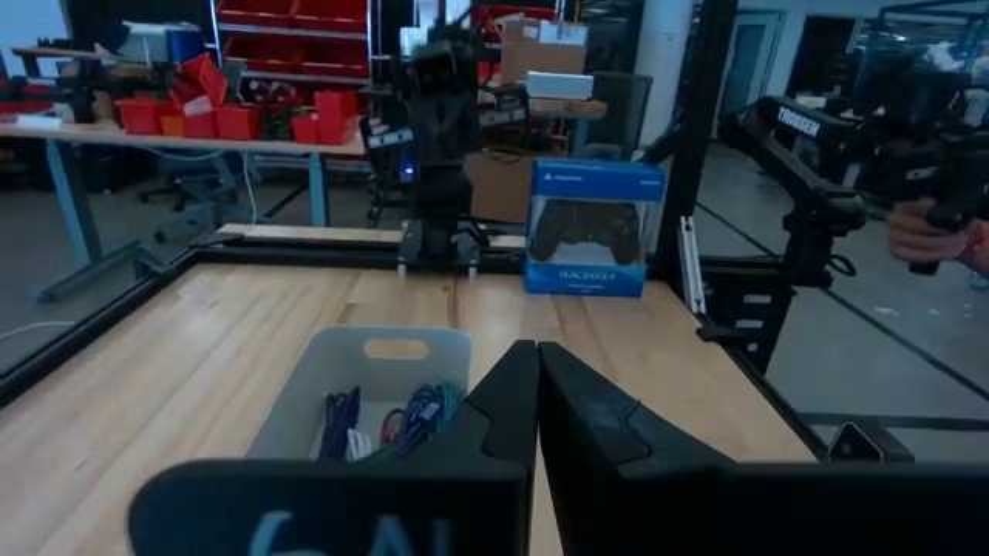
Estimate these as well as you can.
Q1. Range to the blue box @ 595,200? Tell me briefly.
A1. The z-distance from the camera to the blue box @ 595,200 is 69.6cm.

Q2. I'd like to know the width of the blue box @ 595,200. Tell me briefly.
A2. The true width of the blue box @ 595,200 is 17.1cm.

